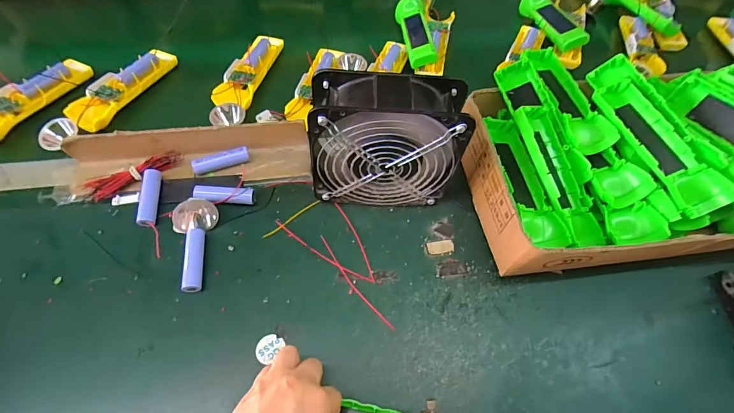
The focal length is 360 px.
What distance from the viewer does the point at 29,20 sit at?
0.680 meters

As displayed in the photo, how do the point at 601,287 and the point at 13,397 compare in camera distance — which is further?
the point at 601,287

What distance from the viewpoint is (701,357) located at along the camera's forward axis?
0.365 meters

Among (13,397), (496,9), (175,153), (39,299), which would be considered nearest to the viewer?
(13,397)

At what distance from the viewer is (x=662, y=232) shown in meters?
0.356

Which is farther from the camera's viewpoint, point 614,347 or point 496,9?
point 496,9

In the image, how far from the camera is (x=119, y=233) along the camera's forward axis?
0.400m

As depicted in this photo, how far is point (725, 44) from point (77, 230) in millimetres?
1011

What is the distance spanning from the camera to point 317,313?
1.214ft

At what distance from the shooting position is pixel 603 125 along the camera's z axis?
1.320ft

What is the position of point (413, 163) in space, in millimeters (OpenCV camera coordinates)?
(46, -43, 365)

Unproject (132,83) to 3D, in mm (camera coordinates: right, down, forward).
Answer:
(-322, -170, 501)

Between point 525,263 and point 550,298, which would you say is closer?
point 525,263

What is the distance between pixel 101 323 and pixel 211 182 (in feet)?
0.593

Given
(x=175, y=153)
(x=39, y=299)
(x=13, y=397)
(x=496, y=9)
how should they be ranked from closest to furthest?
(x=13, y=397) → (x=39, y=299) → (x=175, y=153) → (x=496, y=9)

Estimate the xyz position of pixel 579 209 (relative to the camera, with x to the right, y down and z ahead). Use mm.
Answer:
(225, 3, 386)

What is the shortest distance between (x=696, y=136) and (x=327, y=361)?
1.440 ft

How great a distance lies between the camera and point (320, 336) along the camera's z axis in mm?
360

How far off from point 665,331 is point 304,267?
383 millimetres

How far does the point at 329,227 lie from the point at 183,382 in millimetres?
205

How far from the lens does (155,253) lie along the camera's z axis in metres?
0.389

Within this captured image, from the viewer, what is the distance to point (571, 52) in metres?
0.596

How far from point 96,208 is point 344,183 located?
28.2cm
